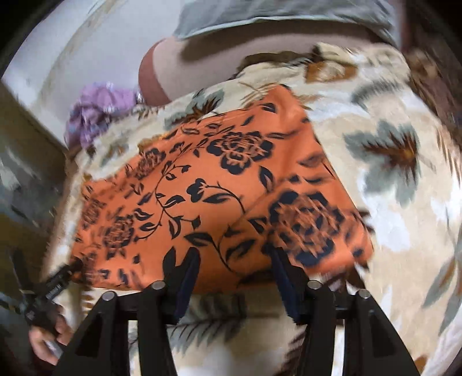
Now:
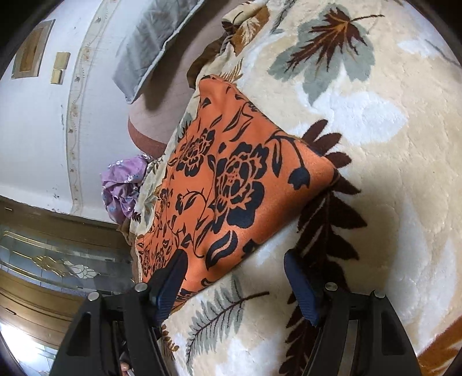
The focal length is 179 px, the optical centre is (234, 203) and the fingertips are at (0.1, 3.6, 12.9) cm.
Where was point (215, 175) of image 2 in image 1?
[273, 197]
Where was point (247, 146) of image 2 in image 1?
[323, 199]
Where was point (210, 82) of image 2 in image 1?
[289, 96]
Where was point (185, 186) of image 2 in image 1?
[215, 176]
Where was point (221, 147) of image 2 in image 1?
[293, 178]
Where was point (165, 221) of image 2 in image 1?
[153, 190]
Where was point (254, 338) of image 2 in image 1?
[249, 351]
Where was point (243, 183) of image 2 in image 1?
[317, 232]
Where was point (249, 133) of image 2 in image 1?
[328, 190]
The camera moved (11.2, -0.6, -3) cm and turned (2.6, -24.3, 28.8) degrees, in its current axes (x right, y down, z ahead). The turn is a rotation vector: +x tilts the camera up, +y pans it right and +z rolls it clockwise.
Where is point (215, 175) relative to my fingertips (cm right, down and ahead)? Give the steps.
In image 1: (273, 197)
Lens distortion: small
Without the rotation = (273, 197) rotated by (-2.6, 24.3, -28.8) degrees = (355, 161)
Parallax in x = 355 - 215 = 140 px
Pixels from centre = 355 - 234 = 121 px
Depth = (focal length * move right - pixels from centre * move ahead) / parallax = (179 * 11.2 - 121 * (-3)) / 140 = (2004.8 - (-363)) / 140 = 2367.8 / 140 = 16.9 cm
Right of the camera = (x - centre x) * depth / focal length = (215 - 234) * 16.9 / 179 = -1.8 cm
Down from the camera = (y - centre y) * depth / focal length = (175 - 203) * 16.9 / 179 = -2.6 cm
From the fingertips = (right, down, depth) - fingertips = (-1.8, -2.6, 16.9) - (0.1, 3.6, 12.9) = (-1.9, -6.2, 4.0) cm
Between the fingers? no
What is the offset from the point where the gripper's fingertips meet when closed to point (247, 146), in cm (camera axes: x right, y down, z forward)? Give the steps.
In image 1: (323, 199)
Lens distortion: small
Without the rotation = (323, 199) rotated by (-2.6, 24.3, -28.8) degrees = (429, 125)
Parallax in x = 429 - 247 = 182 px
Pixels from centre = 429 - 234 = 195 px
Depth = (focal length * move right - pixels from centre * move ahead) / parallax = (179 * 11.2 - 195 * (-3)) / 182 = (2004.8 - (-585)) / 182 = 2589.8 / 182 = 14.2 cm
Right of the camera ~ 1.0 cm
Down from the camera ~ -4.7 cm
From the fingertips = (right, down, depth) - fingertips = (1.0, -4.7, 14.2) - (0.1, 3.6, 12.9) = (0.9, -8.3, 1.3) cm
Between the fingers? no
